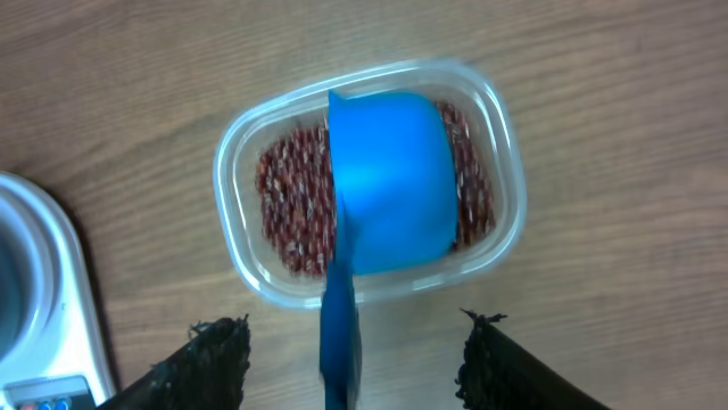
Would cropping away the left half of this picture keep the part of the white scale at (54, 365) in view?
Answer: no
Hit the white scale at (54, 365) sideways toward the farthest side edge of the frame. Which way is that, right or left?
Answer: right
